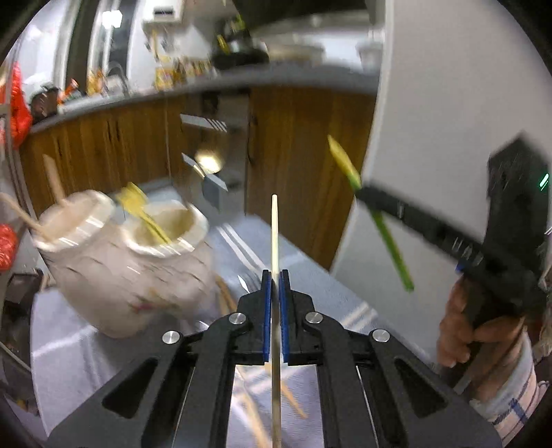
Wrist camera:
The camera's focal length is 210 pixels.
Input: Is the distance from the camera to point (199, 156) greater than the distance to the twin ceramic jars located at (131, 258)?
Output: yes
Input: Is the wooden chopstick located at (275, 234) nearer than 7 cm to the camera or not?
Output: no
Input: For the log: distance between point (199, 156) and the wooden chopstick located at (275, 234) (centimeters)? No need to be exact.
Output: 92 cm
